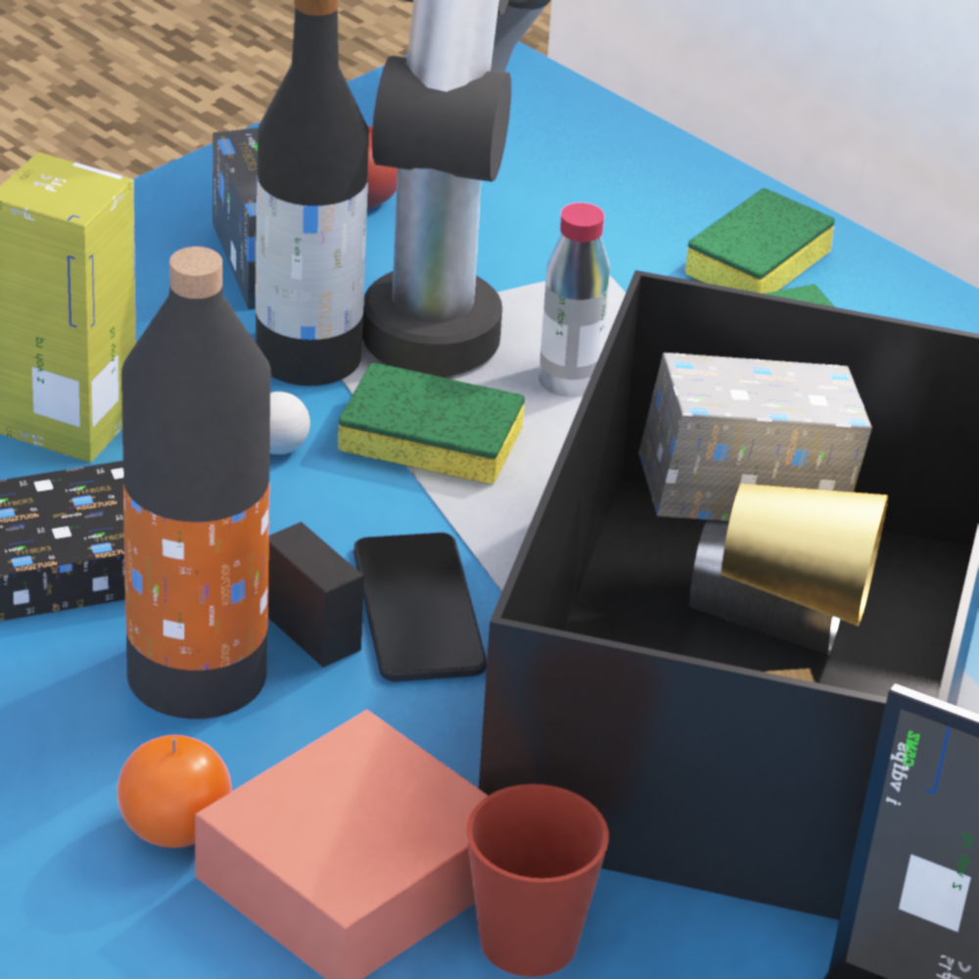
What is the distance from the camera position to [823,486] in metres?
2.11

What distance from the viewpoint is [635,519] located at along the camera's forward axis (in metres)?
2.25

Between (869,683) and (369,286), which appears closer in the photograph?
(869,683)

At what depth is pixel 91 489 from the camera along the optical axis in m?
2.19

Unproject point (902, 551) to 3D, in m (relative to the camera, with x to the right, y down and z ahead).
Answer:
(0.276, 0.042, 2.237)

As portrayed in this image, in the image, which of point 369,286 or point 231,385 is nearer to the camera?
point 231,385

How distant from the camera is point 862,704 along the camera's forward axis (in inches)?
73.22

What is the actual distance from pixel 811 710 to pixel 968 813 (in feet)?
0.35

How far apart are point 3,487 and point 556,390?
411 millimetres

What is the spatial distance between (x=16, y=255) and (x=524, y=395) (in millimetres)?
384

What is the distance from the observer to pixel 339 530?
87.86 inches

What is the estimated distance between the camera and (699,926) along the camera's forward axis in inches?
76.82

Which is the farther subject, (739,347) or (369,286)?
(369,286)

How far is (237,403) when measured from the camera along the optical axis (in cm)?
194.0

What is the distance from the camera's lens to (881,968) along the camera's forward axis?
1896 mm

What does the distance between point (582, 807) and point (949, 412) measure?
1.444ft

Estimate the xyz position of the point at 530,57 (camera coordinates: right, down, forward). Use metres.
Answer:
(0.033, -0.355, 2.745)
